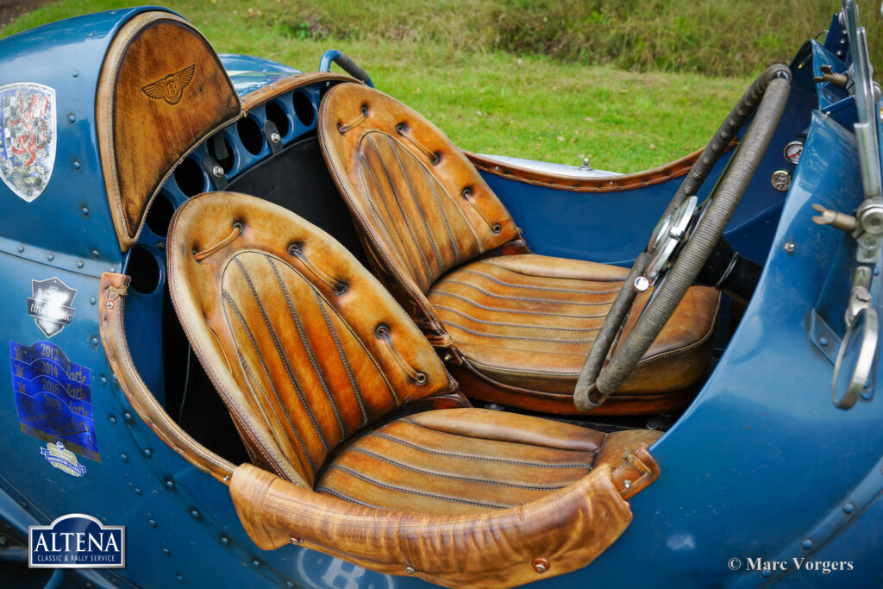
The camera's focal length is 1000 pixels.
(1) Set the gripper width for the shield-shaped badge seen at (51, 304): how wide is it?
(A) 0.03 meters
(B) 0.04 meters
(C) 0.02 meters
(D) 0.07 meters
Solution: (D) 0.07 meters
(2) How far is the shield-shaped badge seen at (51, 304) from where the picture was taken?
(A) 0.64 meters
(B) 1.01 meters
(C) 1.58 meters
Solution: (C) 1.58 meters
